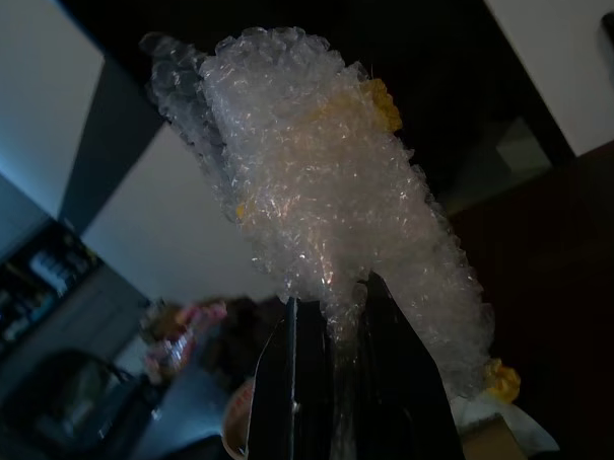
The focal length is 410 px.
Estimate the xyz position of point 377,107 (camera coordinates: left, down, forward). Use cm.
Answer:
(-2.0, -3.5, 11.6)

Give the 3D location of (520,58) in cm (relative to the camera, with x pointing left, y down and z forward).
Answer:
(-32.4, -26.1, 62.0)

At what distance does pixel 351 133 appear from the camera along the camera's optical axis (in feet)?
0.361

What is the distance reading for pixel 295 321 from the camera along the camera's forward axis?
3.33 inches

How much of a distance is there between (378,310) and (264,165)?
0.047m

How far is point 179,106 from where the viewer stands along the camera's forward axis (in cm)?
12.9

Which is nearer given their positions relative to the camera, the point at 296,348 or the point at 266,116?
the point at 296,348

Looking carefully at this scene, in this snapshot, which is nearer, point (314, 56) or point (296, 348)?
point (296, 348)

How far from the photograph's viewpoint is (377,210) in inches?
4.21

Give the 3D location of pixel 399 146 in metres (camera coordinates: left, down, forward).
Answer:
(-0.027, -0.024, 0.119)

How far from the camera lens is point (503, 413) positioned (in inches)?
7.94

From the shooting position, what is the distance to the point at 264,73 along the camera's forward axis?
0.386 ft

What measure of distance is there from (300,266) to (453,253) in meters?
0.054

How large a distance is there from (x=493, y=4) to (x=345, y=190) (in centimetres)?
63.0

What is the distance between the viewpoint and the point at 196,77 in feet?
0.409

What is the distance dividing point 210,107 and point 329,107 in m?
0.036

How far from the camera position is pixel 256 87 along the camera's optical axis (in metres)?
0.115

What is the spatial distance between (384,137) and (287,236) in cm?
4.1

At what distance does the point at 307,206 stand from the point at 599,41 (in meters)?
0.634

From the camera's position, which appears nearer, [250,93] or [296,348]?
[296,348]

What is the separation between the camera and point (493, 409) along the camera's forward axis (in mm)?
206
